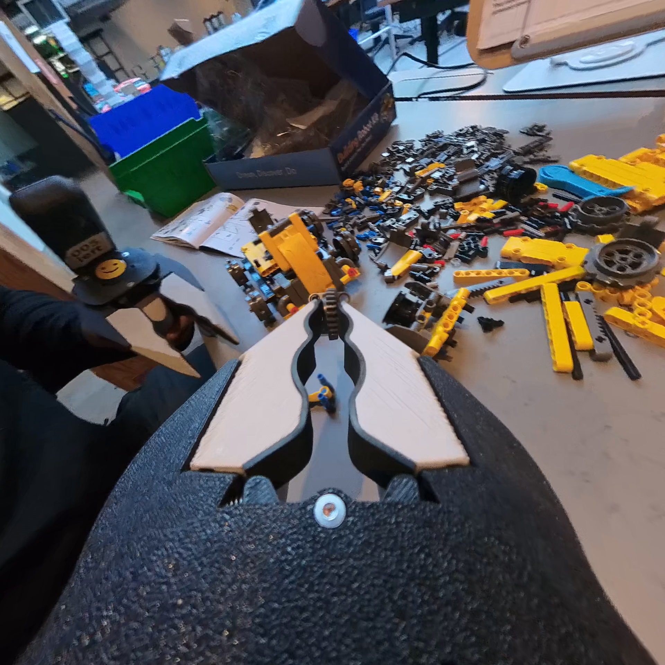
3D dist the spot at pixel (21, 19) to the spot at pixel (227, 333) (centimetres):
714.2
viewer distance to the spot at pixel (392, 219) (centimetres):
32.8
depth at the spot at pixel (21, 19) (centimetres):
392.3
